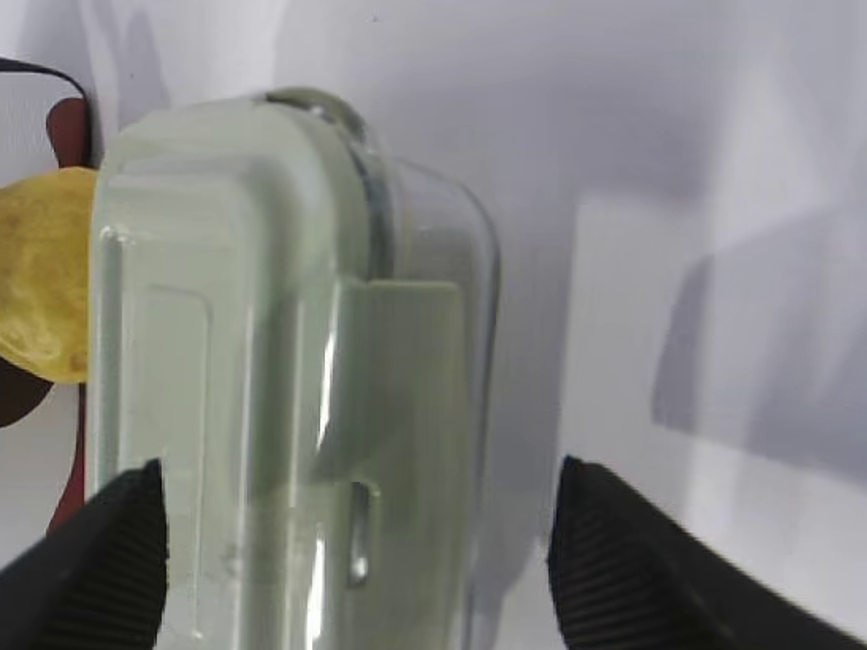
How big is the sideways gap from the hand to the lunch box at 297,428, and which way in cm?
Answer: left 1.0
